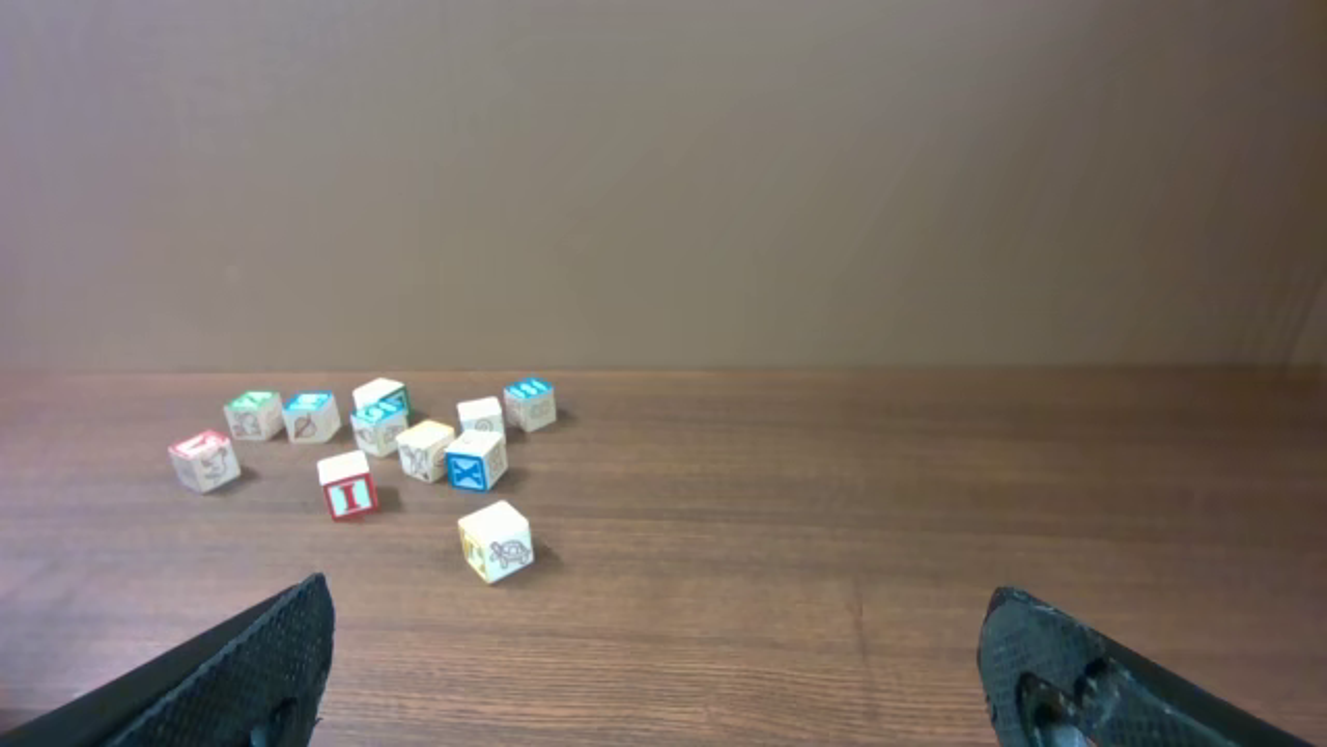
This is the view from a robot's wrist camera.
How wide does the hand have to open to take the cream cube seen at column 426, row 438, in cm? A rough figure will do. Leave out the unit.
4
